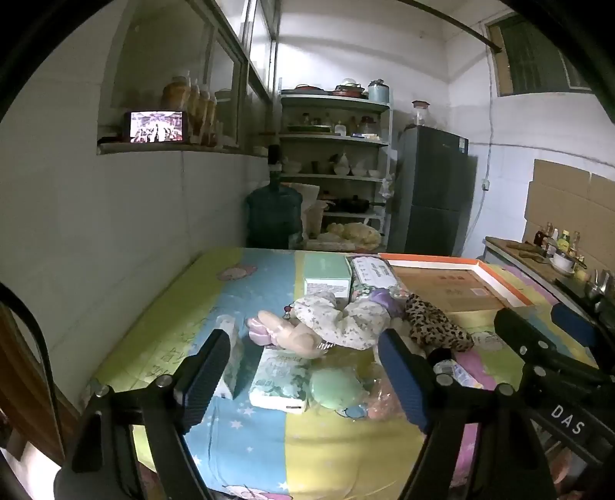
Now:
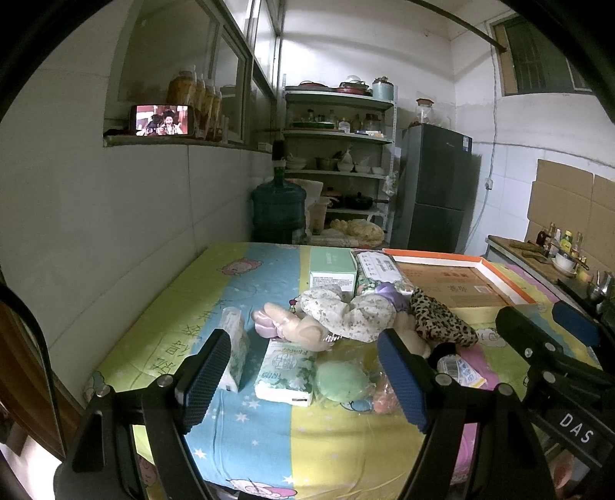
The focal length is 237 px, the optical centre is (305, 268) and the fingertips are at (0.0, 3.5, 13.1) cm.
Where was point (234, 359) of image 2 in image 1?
[229, 366]
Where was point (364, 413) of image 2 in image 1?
[358, 419]
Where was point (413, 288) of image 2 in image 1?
[408, 293]
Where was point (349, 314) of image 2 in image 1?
[342, 321]
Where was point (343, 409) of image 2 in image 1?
[337, 416]
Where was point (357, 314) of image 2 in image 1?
[350, 322]
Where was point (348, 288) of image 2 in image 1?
[342, 294]
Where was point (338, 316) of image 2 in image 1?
[331, 323]
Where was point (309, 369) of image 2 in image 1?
[303, 377]
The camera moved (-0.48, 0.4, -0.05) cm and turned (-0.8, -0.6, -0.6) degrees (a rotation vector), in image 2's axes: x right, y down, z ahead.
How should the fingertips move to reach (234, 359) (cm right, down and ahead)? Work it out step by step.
Same point in image 1: (229, 366)
Lens distortion: too large to triangulate
Depth by eye ≈ 20.7 cm
Right of the camera ≈ -6.7 cm
Down from the camera ≈ 8.7 cm
From the fingertips = (right, down, depth) − fingertips = (-6.7, 8.7, 20.7) − (0.0, 3.5, 13.1) = (-6.7, 5.2, 7.6) cm
Between the fingers? no
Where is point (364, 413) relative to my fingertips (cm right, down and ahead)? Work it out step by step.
Same point in image 1: (358, 419)
Lens distortion: too large to triangulate
Depth by eye ≈ 18.9 cm
Right of the camera ≈ 5.6 cm
Down from the camera ≈ 13.7 cm
From the fingertips = (right, down, depth) − fingertips = (5.6, 13.7, 18.9) − (0.0, 3.5, 13.1) = (5.6, 10.2, 5.8) cm
Between the fingers? no
